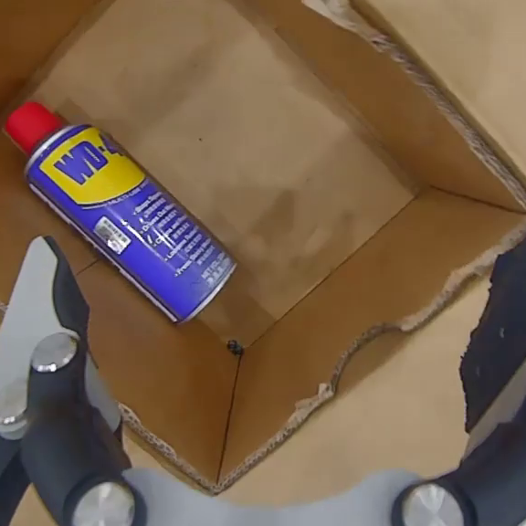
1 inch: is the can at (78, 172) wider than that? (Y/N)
Y.
